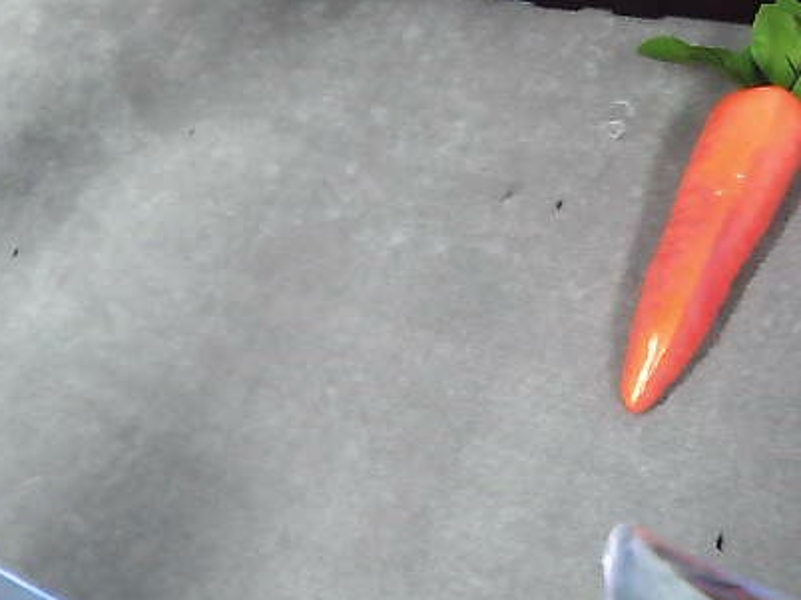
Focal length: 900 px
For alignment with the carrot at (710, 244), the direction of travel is right.
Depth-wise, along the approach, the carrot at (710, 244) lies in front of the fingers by 222 millimetres.
